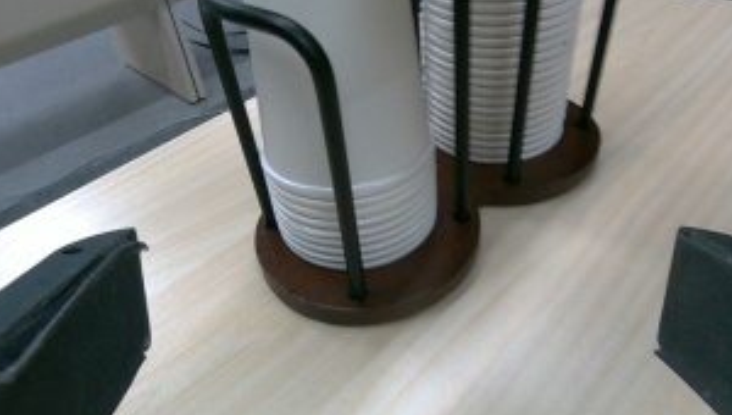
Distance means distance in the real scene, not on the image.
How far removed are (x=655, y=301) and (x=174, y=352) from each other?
0.199 m

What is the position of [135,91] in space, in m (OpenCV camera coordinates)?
(-0.842, -0.423, 1.916)

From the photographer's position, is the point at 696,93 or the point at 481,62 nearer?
the point at 481,62

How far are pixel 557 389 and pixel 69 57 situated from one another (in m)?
2.510

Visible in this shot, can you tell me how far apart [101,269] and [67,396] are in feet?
0.055

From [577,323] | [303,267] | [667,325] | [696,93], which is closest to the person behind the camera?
[667,325]

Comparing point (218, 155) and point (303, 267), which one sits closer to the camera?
point (303, 267)

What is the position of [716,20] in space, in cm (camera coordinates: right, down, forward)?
(26.8, -14.3, 40.4)

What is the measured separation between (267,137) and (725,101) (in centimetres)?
28.3

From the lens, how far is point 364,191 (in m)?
0.202

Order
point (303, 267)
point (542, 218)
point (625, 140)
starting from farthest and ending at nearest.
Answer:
point (625, 140) → point (542, 218) → point (303, 267)

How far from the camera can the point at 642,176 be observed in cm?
27.6

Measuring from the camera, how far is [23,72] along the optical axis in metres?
2.136

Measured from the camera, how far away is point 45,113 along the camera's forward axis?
1.844m

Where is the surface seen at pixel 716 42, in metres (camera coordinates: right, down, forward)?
(0.251, -0.118, 0.378)

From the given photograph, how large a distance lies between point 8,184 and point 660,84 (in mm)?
1715

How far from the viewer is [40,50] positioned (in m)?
1.395

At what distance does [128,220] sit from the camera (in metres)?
0.290

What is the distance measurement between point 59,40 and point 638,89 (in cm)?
152.4

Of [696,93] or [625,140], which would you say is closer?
[625,140]

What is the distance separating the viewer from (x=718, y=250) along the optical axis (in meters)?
0.077

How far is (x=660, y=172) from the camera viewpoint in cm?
27.8

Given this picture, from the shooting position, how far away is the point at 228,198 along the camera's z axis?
0.973 ft
